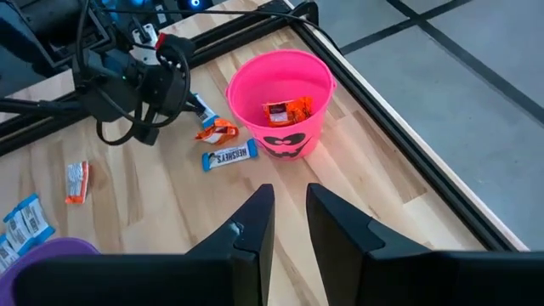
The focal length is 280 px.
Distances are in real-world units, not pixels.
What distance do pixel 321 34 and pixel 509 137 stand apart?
1.203 meters

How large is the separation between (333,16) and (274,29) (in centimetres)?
148.5

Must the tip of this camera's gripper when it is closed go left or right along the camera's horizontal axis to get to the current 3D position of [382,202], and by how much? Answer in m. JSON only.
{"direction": "right", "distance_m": 0.149}

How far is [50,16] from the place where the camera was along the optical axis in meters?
0.319

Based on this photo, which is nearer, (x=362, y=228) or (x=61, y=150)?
(x=362, y=228)

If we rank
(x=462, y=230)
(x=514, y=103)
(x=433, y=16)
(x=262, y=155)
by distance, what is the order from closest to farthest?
1. (x=462, y=230)
2. (x=262, y=155)
3. (x=514, y=103)
4. (x=433, y=16)

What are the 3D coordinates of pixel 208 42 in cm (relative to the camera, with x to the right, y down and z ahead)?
(-14.0, -24.4, 62.0)

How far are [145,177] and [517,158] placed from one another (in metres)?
1.507

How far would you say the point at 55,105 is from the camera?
537 millimetres

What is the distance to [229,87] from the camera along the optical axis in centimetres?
39.3

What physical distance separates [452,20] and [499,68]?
1.450ft

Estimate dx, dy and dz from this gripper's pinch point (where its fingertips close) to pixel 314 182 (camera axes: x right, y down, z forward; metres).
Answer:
(0.055, 0.028, 0.318)

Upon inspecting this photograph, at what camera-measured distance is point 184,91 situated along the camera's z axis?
41.5 centimetres

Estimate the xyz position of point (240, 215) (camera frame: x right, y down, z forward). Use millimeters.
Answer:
(-8, 18, 77)

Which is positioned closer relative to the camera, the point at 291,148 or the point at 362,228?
the point at 362,228

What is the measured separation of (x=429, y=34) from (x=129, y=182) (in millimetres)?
1868

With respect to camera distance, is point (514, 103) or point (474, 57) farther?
point (474, 57)

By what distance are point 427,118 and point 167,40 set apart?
134.2cm

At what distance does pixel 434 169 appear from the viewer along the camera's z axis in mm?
394

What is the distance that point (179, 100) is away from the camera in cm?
42.1

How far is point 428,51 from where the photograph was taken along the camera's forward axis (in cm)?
160.5

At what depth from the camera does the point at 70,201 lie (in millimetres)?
464

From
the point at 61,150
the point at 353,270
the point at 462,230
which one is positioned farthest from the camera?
the point at 61,150

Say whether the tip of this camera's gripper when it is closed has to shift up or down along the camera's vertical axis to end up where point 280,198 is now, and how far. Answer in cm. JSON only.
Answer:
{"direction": "down", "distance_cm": 5.2}

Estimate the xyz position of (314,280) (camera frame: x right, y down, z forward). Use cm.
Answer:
(5.6, 16.8, 35.9)

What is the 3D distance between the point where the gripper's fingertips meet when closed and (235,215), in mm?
38

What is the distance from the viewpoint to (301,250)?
38.0cm
